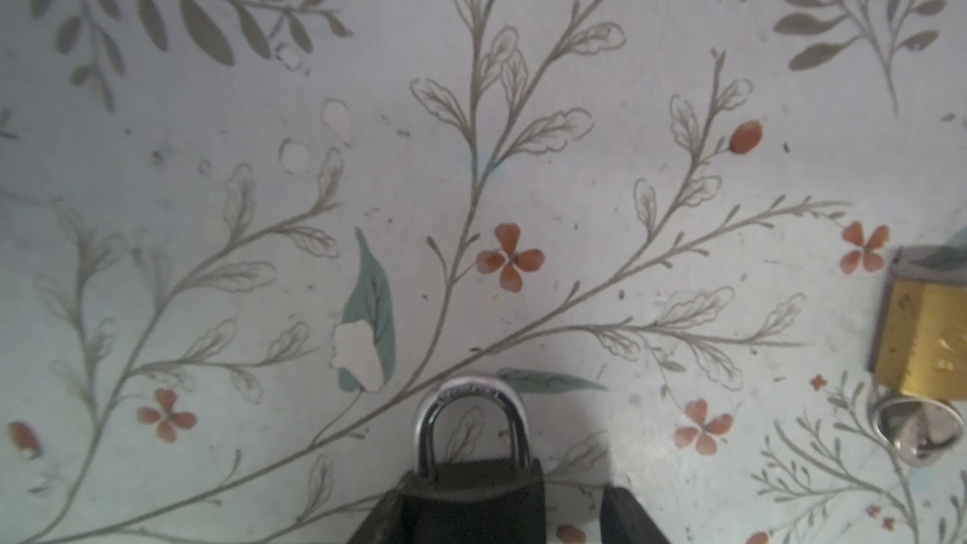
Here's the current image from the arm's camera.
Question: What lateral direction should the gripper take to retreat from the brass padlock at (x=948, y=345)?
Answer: left

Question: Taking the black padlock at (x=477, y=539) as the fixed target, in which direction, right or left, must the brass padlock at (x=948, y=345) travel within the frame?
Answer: left

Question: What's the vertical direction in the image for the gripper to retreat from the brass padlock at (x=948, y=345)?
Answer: down

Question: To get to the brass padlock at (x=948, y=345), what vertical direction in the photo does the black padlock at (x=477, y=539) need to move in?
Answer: up

